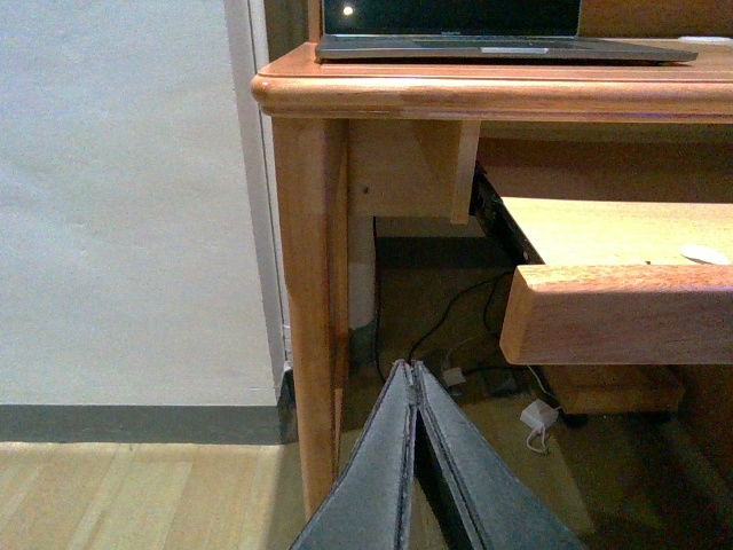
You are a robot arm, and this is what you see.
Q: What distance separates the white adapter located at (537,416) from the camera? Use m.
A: 0.978 m
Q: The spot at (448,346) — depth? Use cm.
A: 121.8 cm
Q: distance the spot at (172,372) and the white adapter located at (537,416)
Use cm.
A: 74.7 cm
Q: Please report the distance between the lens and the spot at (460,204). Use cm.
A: 34.3 cm
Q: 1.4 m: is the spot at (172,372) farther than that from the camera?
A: Nope
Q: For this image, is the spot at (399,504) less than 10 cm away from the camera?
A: Yep
